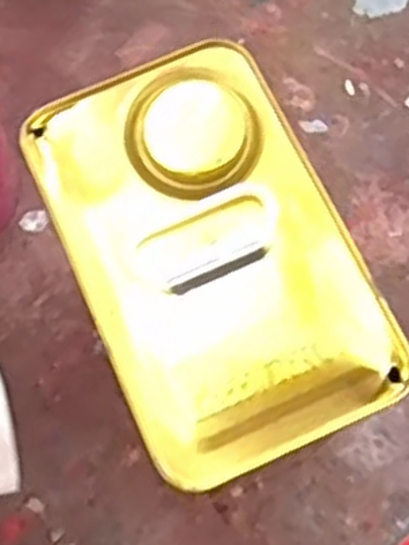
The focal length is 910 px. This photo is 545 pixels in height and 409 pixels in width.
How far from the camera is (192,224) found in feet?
1.21

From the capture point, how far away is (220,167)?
1.227 ft

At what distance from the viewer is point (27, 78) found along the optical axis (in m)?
0.66

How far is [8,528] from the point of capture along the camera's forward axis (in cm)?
57.8

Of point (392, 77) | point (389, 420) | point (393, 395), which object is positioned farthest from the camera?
point (392, 77)

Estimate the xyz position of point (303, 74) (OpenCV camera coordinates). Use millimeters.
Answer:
(73, -146, 668)

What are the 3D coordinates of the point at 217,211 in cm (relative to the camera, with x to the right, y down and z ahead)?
(0.5, -2.5, 37.0)

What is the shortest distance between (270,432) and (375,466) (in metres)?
0.26

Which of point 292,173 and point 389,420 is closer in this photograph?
point 292,173

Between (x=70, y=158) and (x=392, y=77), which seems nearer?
(x=70, y=158)

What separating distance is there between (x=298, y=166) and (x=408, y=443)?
0.28 metres

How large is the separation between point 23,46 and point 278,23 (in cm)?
19.6

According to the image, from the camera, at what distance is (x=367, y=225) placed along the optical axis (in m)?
0.64

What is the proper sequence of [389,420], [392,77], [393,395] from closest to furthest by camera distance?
[393,395]
[389,420]
[392,77]

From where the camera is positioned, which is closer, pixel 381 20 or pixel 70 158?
pixel 70 158

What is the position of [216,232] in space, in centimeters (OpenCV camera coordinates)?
(0.5, -1.6, 36.7)

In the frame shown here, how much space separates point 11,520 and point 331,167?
12.42 inches

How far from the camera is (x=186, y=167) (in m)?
0.37

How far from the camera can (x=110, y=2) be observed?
0.69m

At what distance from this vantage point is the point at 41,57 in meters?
0.67

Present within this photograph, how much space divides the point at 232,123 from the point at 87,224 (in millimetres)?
74

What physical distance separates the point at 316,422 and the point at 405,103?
1.212ft

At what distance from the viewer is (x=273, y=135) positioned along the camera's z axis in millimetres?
378
